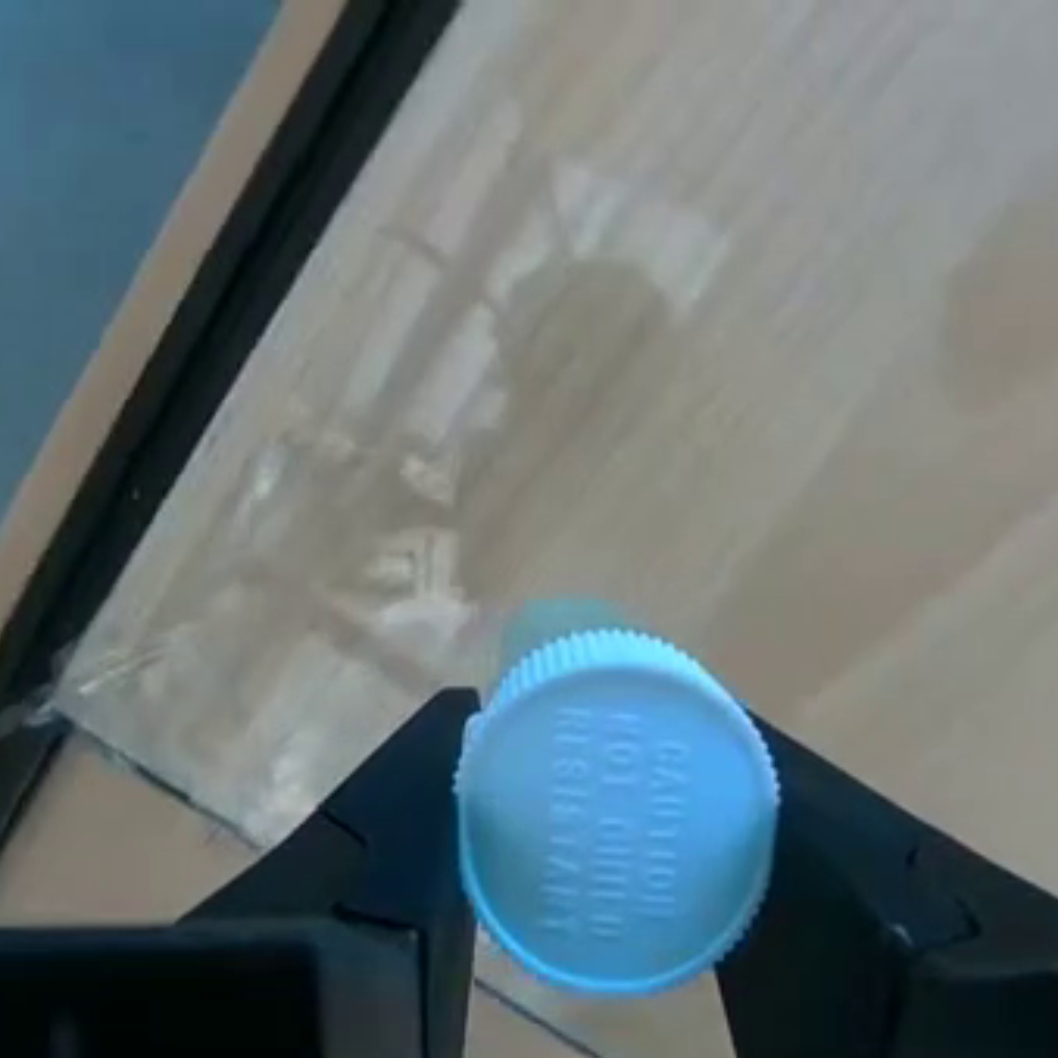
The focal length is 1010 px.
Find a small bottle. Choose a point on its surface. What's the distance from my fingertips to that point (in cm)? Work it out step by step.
Where the fingertips would meet: pixel (602, 747), depth ~ 11.0 cm
Small bottle: pixel (616, 803), depth ~ 7.7 cm
Ahead = object depth - fingertip depth = 7.7 - 11.0 = -3.3 cm
Right of the fingertips ~ -0.2 cm
Down from the fingertips ~ -0.1 cm
Total distance = sqrt(ahead**2 + right**2 + down**2) = sqrt((-3.3)**2 + (-0.2)**2 + (-0.1)**2) = 3.3 cm
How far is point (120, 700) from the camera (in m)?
0.193
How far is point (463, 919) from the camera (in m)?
0.074
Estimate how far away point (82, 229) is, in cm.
85.3
